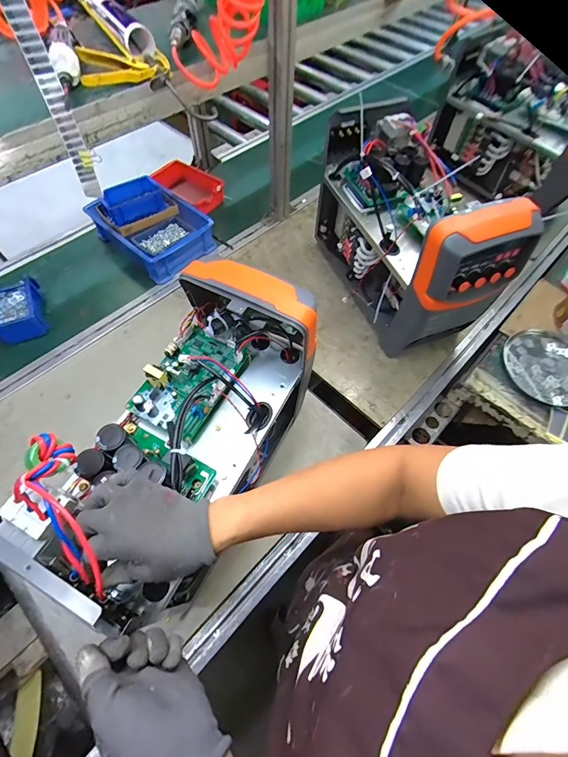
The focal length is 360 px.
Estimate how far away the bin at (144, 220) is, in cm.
95.2
